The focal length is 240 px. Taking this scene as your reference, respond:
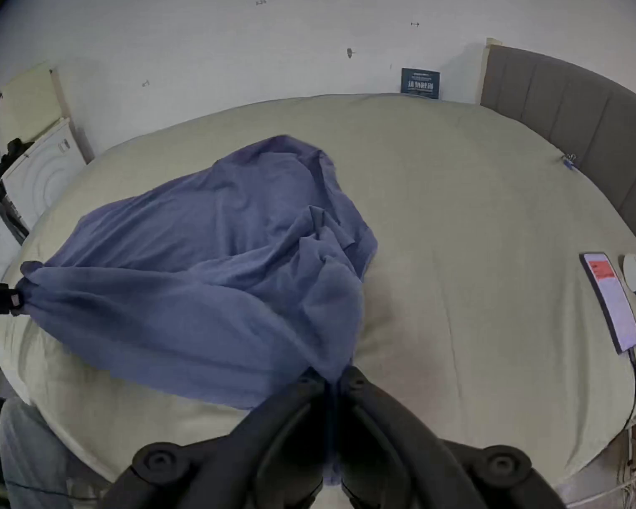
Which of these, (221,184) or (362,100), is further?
(362,100)

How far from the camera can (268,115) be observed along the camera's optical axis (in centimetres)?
65.7

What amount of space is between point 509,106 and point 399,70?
1.590 ft

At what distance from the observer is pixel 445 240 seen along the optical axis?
0.243 meters

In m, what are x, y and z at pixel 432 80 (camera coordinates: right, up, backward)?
(0.487, 0.788, -0.790)

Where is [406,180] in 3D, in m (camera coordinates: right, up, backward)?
(0.129, 0.111, -0.324)

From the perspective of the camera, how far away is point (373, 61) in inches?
30.38

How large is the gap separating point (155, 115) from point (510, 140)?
148.5 cm

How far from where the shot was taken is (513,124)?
49.5 centimetres

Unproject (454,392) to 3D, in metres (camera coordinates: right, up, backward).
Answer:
(0.107, -0.109, -0.145)

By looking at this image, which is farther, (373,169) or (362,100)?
(362,100)

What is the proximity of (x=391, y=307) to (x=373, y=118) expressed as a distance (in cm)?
52.6

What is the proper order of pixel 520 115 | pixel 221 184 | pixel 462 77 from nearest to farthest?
pixel 221 184
pixel 520 115
pixel 462 77

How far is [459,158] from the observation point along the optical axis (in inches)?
14.39

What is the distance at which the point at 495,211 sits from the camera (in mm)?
264

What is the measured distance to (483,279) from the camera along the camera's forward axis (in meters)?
0.204

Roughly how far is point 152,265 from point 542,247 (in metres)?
0.492

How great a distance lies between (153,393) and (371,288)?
8.91 inches

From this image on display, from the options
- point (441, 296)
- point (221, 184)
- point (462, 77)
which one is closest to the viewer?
point (441, 296)

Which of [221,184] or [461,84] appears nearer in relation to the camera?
[221,184]

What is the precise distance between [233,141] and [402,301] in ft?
1.733

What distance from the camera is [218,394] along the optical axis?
0.480 ft

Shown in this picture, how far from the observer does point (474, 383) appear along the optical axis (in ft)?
0.478
